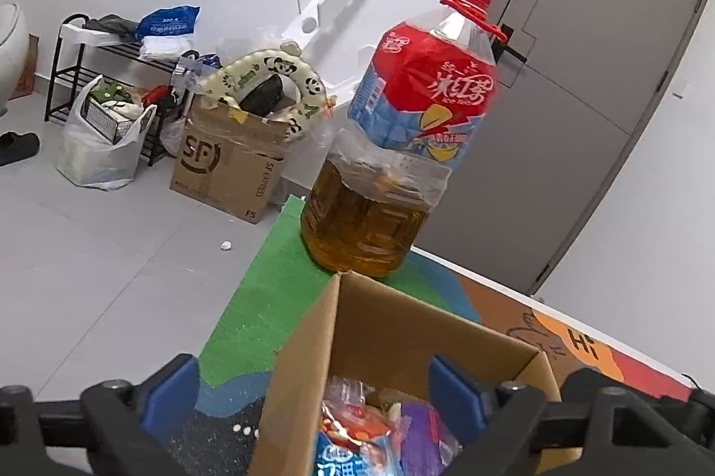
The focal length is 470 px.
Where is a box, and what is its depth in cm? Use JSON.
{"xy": [231, 160], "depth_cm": 167.0}
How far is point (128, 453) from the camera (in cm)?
6.9
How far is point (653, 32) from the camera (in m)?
1.409
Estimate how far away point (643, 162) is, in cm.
156.2
